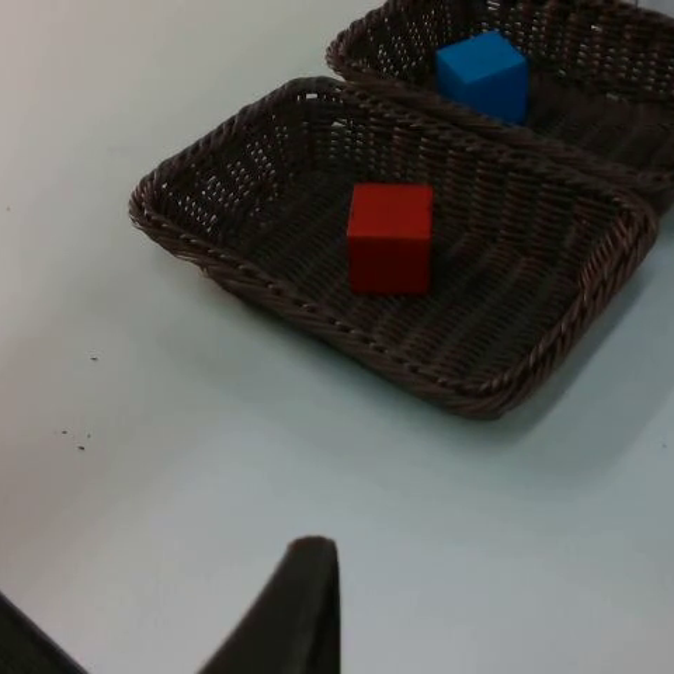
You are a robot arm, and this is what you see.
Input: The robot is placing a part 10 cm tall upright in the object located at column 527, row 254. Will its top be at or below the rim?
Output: no
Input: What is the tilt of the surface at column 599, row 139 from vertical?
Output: roughly 89 degrees
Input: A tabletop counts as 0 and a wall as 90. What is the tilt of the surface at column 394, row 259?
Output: roughly 89 degrees
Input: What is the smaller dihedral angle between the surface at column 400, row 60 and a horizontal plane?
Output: roughly 69 degrees
